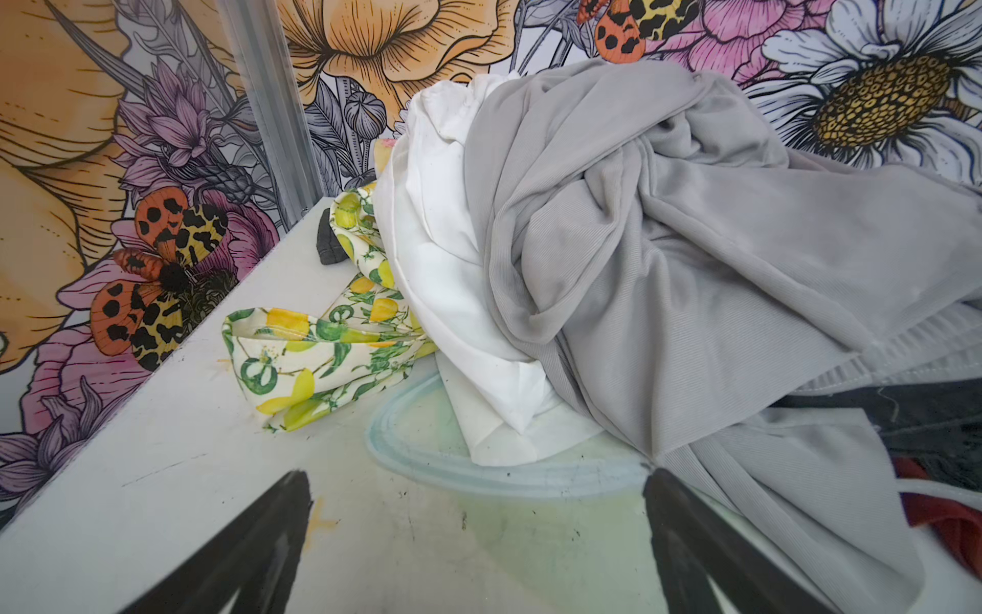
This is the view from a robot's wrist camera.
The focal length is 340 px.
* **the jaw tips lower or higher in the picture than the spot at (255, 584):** higher
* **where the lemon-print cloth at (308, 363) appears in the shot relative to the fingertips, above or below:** above
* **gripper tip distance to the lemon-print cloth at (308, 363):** 11.6 centimeters
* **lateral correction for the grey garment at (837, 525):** right
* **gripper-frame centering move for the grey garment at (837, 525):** right by 17.4 centimeters, down by 7.9 centimeters
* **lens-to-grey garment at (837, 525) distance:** 16.6 centimeters
